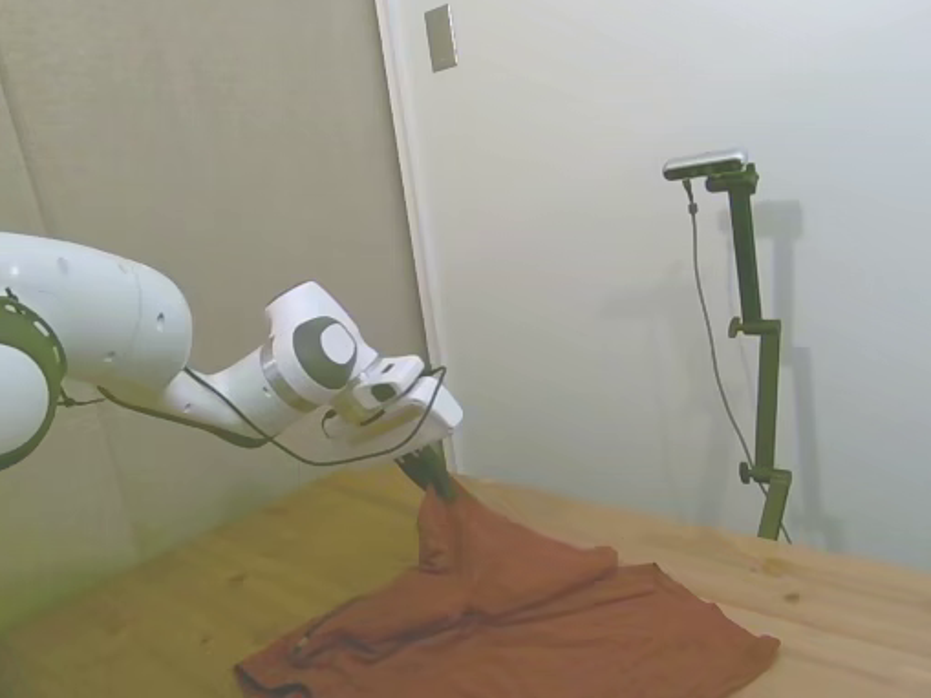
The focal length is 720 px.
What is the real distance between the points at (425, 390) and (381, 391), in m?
0.054
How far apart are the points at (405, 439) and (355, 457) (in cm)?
9.7
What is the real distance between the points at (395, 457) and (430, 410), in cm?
12.1
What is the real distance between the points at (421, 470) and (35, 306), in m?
0.538
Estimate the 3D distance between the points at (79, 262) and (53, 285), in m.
0.034
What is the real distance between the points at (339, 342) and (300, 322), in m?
0.049
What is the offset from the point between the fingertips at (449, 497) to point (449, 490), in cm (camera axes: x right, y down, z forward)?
0.0, -1.1, -0.8
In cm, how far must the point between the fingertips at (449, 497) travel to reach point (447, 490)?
1.6
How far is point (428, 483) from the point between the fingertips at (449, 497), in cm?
3.9
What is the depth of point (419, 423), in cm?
90.8
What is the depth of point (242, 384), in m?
0.814
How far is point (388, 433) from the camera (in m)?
0.940
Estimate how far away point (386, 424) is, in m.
0.936
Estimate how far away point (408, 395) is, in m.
0.880
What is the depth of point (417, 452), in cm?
94.8
